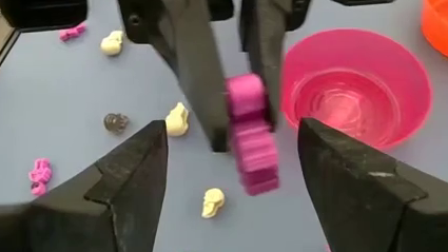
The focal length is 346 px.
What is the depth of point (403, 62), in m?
0.290
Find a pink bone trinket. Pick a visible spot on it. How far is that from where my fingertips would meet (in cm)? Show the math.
Where the fingertips would meet: at (232, 139), depth: about 10.9 cm
Pink bone trinket: at (249, 134), depth: about 9.8 cm
Forward = object depth - fingertip depth = 9.8 - 10.9 = -1.1 cm
Right of the fingertips: about 0.4 cm
Down from the fingertips: about -0.3 cm
Distance = sqrt(forward^2 + right^2 + down^2) = sqrt((-1.1)^2 + 0.4^2 + (-0.3)^2) = 1.2 cm
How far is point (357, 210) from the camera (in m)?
0.074
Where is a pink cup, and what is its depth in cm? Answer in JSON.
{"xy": [357, 87], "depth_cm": 32.1}
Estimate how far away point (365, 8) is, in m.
0.380
